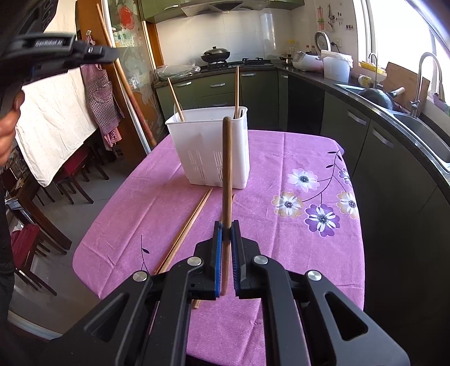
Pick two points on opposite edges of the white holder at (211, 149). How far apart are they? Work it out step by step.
Real size ≈ 16.5 cm
Edges: (206, 107), (209, 186)
Size in the image = √((209 − 206)² + (186 − 107)²) = 79 px
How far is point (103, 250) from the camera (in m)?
0.29
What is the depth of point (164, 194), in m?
0.39
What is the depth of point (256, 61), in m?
1.53
